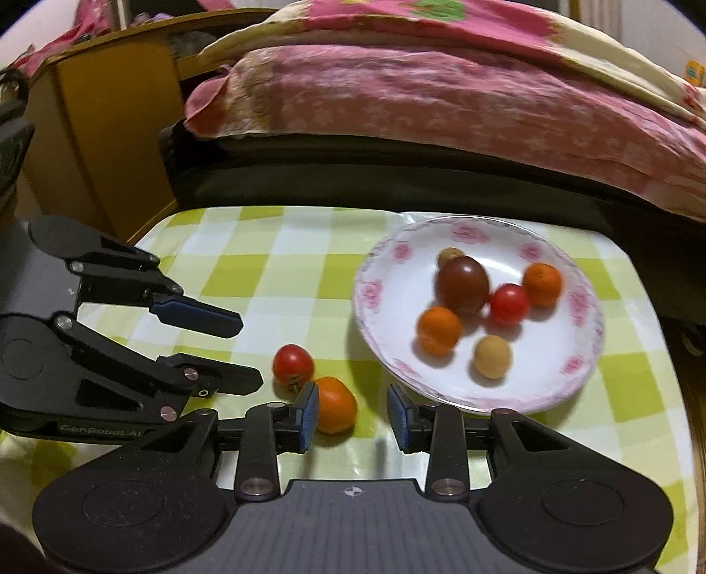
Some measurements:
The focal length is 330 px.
Scanning upward from the bottom edge of the image, which of the round orange at (336, 403) or the small red tomato at (508, 301) do you hit first?

The round orange

With the camera turned upside down around its lens axis, which side of the small red tomato at (508, 301) would the round orange at (336, 403) be on, left or right?

Right

Would tapping the small red tomato at (508, 301) from the left move it closer to the middle of the image?

No

